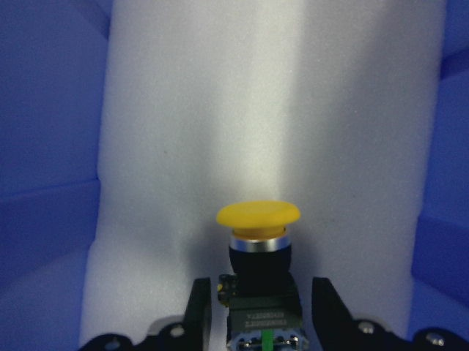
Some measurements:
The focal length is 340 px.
Depth reading at the yellow button @ <254, 219>?
6.1 inches

Say whether I should move up or down, in my camera's view, to point at the yellow button @ <254, 219>.
up

